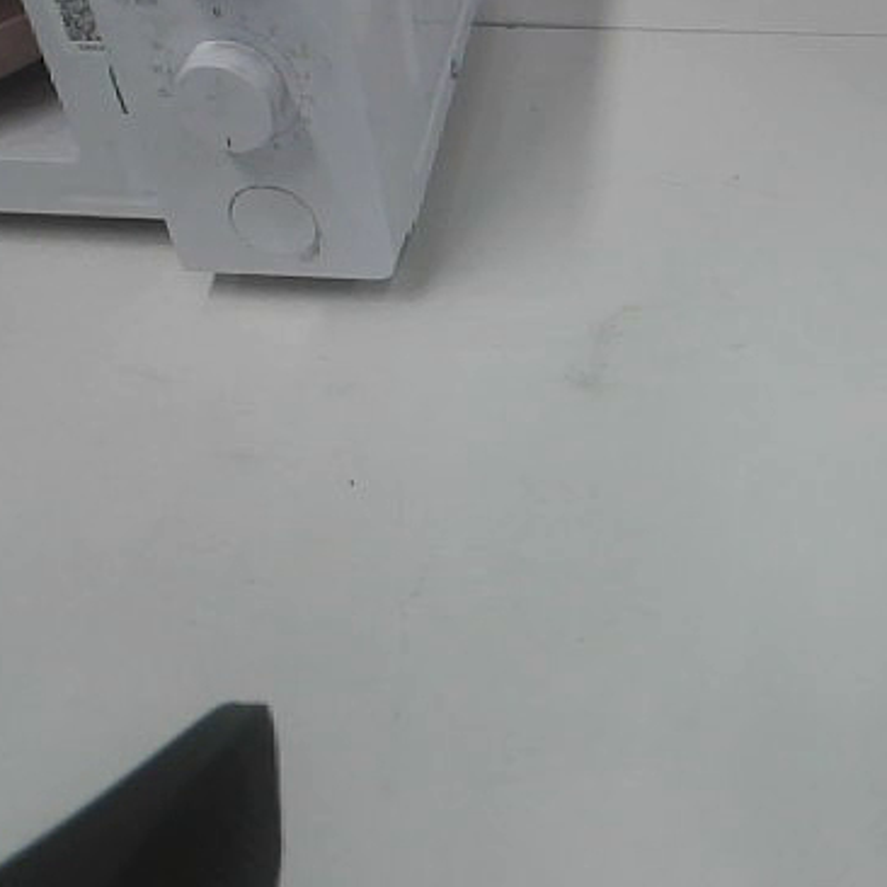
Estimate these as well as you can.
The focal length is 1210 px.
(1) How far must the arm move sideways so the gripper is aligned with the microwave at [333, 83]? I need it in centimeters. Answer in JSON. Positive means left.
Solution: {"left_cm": 10.0}
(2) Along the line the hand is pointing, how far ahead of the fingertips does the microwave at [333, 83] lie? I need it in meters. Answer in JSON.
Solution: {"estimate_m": 0.374}
